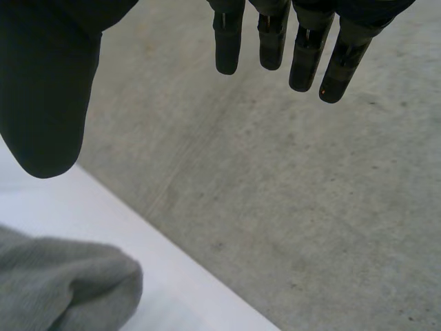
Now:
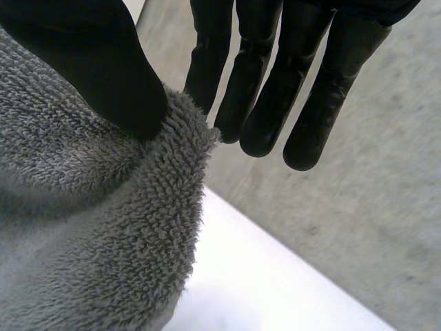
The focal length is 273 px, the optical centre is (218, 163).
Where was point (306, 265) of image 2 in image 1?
[212, 278]
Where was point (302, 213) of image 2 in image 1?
[211, 230]
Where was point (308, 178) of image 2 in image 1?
[218, 200]
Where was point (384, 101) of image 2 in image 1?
[282, 138]
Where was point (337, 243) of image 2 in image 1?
[239, 257]
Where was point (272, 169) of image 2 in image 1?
[187, 189]
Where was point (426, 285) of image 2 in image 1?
[303, 291]
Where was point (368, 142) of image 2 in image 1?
[268, 171]
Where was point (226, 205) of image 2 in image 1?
[141, 222]
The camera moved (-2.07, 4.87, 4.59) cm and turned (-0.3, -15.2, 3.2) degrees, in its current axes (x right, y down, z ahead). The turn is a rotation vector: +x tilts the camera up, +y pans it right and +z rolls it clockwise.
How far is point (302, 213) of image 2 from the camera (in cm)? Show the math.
Match in image 1: (211, 230)
Lens distortion: small
With the camera's turn undone = (211, 230) rotated by (0.3, 15.2, -3.2) degrees = (289, 229)
Shift in y = 229 − 213 = 16 px
Pixels from centre = 229 − 163 = 66 px
Depth = (focal length × move down − pixels from centre × move ahead) / shift = (273 × 4.87 − 66 × 4.59) / 16 = (1329.51 − 302.94) / 16 = 1026.57 / 16 = 64.2 cm
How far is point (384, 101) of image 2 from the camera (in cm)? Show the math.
Match in image 1: (282, 138)
Lens distortion: small
With the camera's turn undone = (282, 138) rotated by (0.3, 15.2, -3.2) degrees = (364, 128)
Shift in y = 128 − 101 = 27 px
Pixels from centre = 128 − 163 = -35 px
Depth = (focal length × move down − pixels from centre × move ahead) / shift = (273 × 4.87 − (-35) × 4.59) / 27 = (1329.51 − (-160.65)) / 27 = 1490.16 / 27 = 55.2 cm
